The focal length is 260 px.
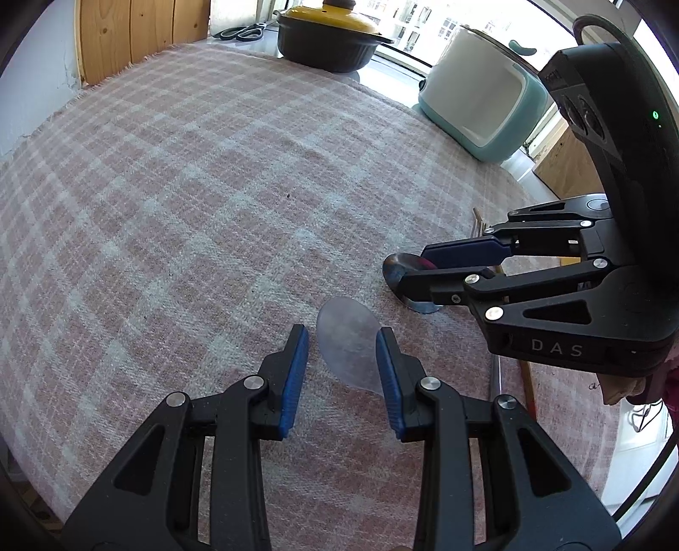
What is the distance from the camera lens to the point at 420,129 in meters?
0.27

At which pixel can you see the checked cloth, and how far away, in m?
[191, 190], 0.147 m

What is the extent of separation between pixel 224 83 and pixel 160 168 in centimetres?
15.5

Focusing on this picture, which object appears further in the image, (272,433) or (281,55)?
(281,55)

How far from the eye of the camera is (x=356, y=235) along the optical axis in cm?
16.5

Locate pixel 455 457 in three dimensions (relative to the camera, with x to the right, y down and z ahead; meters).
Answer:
(0.028, 0.046, 0.046)

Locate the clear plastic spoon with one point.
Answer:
(349,344)

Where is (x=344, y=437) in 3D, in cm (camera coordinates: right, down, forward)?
(0.2, 8.2, 10.7)

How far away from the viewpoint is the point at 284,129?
199 mm

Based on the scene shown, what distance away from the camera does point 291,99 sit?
229 millimetres

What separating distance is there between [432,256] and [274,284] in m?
0.10

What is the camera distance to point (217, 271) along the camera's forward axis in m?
0.13

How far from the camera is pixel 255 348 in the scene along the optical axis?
0.12 meters

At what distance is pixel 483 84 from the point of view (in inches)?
8.27

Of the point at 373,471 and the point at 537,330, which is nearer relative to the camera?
the point at 537,330

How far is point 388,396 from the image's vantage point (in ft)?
0.28

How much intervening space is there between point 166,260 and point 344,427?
5.05 inches

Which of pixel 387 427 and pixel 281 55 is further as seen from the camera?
pixel 281 55

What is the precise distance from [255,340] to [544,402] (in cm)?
22.3
